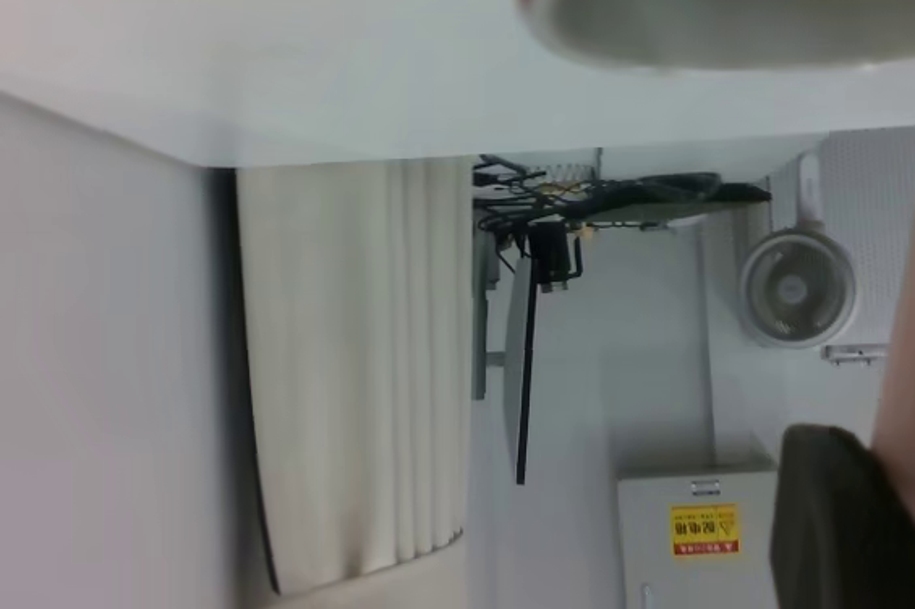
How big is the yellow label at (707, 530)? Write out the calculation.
Actual span ≈ 16.1 cm
Edge pixels: (670, 532), (738, 529)
Apparent span = √((738 - 670)² + (532 - 529)²) = 68 px
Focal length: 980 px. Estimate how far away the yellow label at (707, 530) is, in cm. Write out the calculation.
Distance from the camera = focal length × actual span / apparent span = 980 × 16.1 / 68 = 232.0 cm
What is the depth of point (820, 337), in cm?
204.8
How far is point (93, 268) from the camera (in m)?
0.572
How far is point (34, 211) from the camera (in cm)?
51.0
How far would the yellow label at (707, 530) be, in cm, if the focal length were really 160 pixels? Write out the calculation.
Distance from the camera = focal length × actual span / apparent span = 160 × 16.1 / 68 = 37.9 cm
